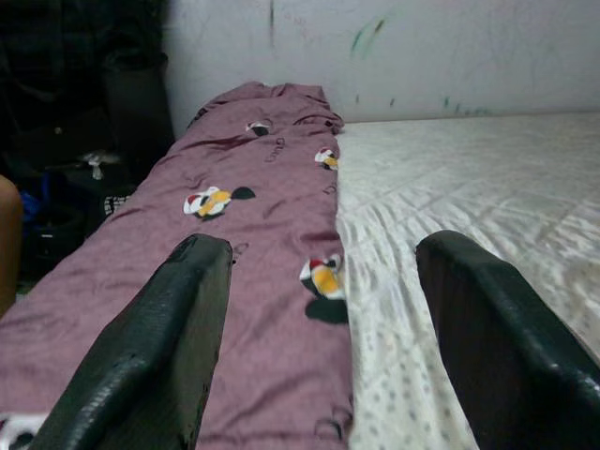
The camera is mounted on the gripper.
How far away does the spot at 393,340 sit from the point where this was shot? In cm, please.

40.9 centimeters

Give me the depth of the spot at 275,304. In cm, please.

43.0 centimeters

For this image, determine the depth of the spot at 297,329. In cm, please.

39.8 centimeters

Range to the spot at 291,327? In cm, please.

40.2 centimeters

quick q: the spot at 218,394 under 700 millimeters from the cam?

yep

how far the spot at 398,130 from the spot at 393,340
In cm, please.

89.3 centimeters

